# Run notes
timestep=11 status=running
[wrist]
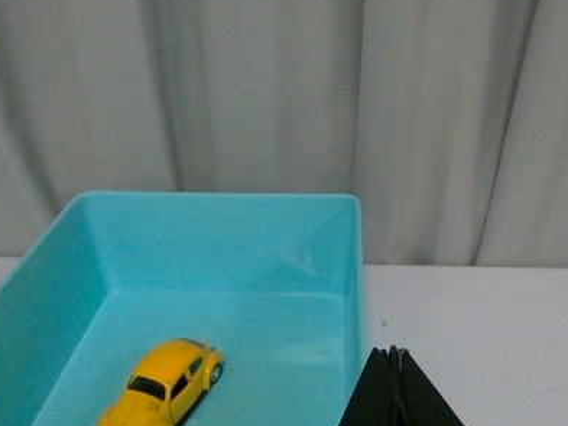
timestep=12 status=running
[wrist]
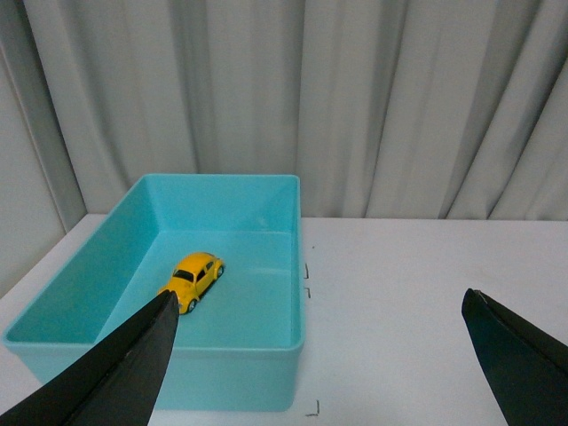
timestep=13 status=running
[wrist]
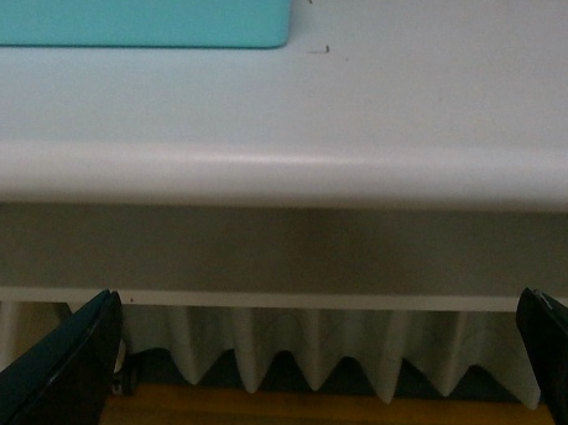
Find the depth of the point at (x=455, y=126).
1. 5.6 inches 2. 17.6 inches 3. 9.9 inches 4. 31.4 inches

3

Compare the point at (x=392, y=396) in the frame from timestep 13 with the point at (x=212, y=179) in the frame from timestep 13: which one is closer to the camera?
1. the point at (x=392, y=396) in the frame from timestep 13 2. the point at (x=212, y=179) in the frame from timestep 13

2

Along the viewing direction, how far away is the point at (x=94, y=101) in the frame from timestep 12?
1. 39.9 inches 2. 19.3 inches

2

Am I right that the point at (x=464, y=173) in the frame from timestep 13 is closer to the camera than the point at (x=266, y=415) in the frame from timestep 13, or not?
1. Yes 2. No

1

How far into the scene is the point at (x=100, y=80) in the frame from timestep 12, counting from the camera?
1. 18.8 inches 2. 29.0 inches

1

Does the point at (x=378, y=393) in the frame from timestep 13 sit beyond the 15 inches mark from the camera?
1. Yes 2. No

1

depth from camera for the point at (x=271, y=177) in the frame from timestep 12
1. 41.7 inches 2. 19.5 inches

2

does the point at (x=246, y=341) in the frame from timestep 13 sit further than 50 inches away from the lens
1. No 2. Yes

1

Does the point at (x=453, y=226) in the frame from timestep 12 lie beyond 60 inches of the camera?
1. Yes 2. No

2

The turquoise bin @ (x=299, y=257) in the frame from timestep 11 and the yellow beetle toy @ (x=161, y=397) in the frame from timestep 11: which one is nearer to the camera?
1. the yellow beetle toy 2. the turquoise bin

1

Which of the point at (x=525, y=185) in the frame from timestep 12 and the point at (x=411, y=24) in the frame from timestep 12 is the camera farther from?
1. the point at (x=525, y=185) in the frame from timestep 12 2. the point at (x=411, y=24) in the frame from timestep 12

1

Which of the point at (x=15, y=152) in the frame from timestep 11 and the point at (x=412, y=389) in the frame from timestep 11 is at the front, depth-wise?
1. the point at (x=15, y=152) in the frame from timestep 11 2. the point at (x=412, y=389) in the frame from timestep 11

2

